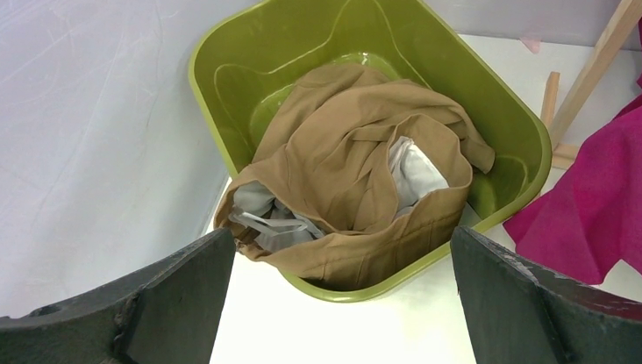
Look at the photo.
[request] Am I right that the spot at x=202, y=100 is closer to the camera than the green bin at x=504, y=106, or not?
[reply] no
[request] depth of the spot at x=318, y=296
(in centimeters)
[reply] Looks like 31.2 cm.
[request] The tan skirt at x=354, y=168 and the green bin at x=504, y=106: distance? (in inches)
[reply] Roughly 6.8 in.
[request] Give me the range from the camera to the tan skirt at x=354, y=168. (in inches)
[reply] 17.2 in, roughly.
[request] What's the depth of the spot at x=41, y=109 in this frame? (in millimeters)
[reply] I'd estimate 356 mm.
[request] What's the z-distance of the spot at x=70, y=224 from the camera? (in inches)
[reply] The spot at x=70, y=224 sits about 15.9 in away.
